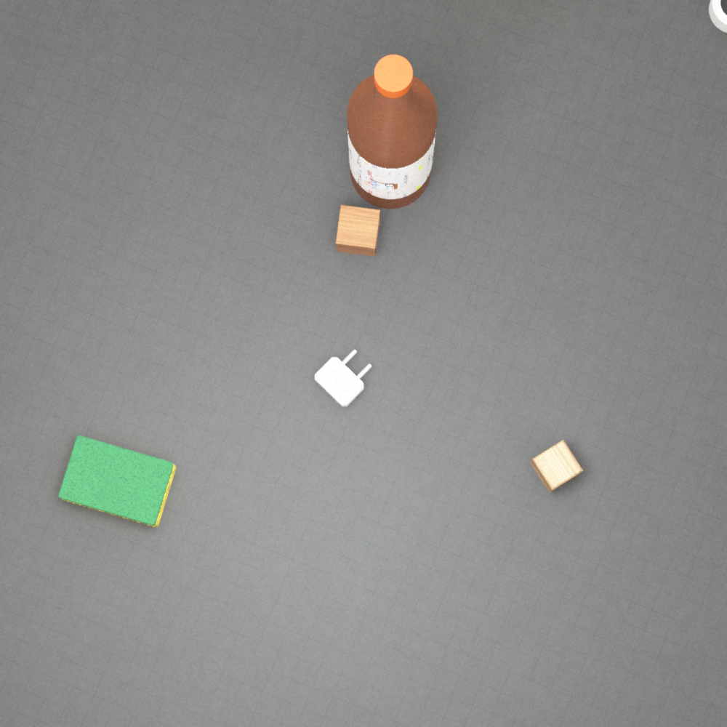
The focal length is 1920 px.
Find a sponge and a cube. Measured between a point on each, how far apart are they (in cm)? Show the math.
Sponge: pixel (117, 481), depth ≈ 172.5 cm
Cube: pixel (556, 466), depth ≈ 172.1 cm
Gap across the image ≈ 39.4 cm
Depth gap = 172.5 - 172.1 = 0.4 cm
Total distance = sqrt(gap across the image^2 + depth gap^2) = sqrt(39.4^2 + 0.4^2) = 39.4 cm
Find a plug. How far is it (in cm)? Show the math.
Position in the image: (341, 379)
Opposite edges: (329, 359), (361, 391)
Span in the image = sqrt((361 - 329)^2 + (391 - 359)^2) = 45 px
True span ≈ 4.1 cm
Distance = focal length * true span / span in the image = 1920 * 4.1 / 45 = 174.9 cm
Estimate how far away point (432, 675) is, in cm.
172.6
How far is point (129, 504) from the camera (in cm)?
172.2
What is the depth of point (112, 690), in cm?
172.6
